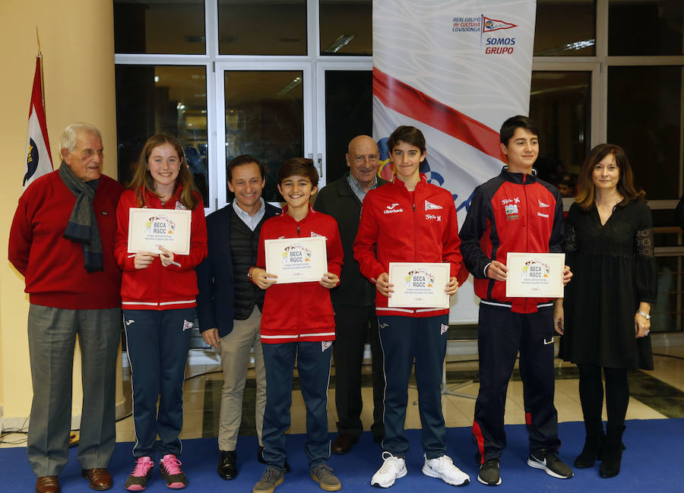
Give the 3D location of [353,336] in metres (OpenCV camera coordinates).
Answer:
(0.07, 0.52, 3.72)

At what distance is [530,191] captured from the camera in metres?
3.24

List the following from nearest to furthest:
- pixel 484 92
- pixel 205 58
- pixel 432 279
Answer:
pixel 432 279 < pixel 484 92 < pixel 205 58

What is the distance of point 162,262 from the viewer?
3.07 m

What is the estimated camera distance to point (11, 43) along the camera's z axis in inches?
155

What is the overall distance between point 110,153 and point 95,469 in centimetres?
211

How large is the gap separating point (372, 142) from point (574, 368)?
10.3 feet

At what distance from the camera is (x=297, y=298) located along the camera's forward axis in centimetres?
317

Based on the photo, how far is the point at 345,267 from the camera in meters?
3.68

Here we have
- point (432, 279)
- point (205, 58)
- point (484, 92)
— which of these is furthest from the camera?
point (205, 58)

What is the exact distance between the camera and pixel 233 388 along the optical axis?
341 cm

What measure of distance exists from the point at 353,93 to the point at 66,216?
3.57 metres

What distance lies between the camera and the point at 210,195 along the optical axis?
19.8 feet

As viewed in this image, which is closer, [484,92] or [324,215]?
[324,215]

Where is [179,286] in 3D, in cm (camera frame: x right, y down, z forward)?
(-80, 19, 317)

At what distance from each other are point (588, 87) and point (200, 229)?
476 cm

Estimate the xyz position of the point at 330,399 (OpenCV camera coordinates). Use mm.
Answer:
(-90, 1163, 4891)

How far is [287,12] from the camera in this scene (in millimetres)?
6016

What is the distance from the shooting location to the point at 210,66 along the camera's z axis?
5.91m

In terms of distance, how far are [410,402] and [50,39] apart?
3.46 meters

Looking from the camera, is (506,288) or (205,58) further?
(205,58)

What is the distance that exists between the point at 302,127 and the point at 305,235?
3.09 metres

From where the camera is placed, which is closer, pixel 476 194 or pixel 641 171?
pixel 476 194
